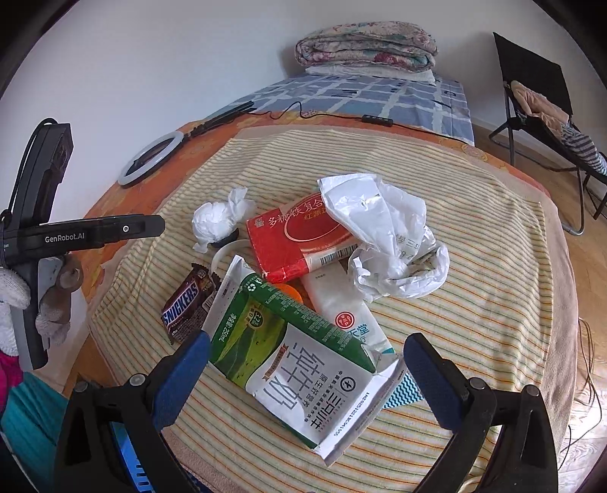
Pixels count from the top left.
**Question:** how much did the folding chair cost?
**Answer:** can't tell from the photo

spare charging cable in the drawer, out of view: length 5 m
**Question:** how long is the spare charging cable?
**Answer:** 5 m

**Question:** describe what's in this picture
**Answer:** A gripper's two dark jaws reach toward a pile of cartons, a snack packet and crumpled white wrappers on a striped cloth, with a bed and a folding chair behind.

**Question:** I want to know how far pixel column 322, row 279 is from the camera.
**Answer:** approx. 199 mm

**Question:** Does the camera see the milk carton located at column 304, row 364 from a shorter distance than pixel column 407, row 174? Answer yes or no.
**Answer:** yes

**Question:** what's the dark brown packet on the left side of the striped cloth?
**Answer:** It's a Snickers packet.

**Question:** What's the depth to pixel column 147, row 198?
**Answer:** approx. 411 mm

